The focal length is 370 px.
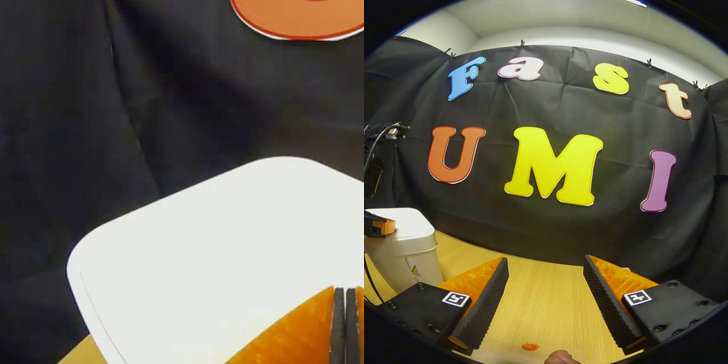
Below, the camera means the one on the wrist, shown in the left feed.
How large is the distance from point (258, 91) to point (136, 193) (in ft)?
1.41

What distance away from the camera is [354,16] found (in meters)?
0.41

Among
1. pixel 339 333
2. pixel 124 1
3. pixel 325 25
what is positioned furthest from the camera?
pixel 124 1

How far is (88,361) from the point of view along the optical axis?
1.385 feet

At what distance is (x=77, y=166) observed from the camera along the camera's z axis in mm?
780

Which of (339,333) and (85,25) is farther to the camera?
(85,25)

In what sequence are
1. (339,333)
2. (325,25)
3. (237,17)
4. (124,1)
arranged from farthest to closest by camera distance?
(124,1)
(237,17)
(325,25)
(339,333)

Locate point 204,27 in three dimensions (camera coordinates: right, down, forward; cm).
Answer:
(1.8, -29.4, 57.7)

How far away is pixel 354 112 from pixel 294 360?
1.564ft

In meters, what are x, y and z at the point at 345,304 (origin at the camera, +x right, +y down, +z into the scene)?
(0.061, 0.058, 0.129)

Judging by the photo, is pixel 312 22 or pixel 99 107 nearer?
pixel 312 22

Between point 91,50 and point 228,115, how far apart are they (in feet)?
1.11

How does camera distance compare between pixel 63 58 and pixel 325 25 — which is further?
pixel 63 58

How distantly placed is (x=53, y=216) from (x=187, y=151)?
35.2cm

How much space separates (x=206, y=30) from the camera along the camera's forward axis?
0.58 metres

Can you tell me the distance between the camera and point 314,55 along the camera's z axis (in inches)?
18.66

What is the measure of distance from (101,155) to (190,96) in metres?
0.26

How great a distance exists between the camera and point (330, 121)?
0.51 metres

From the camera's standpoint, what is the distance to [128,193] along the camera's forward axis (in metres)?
0.86

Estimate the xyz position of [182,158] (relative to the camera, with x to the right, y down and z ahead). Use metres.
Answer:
(0.001, -0.054, 0.769)

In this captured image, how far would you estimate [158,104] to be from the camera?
734 millimetres

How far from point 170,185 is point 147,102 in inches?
8.55

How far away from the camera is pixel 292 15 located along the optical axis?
1.523ft
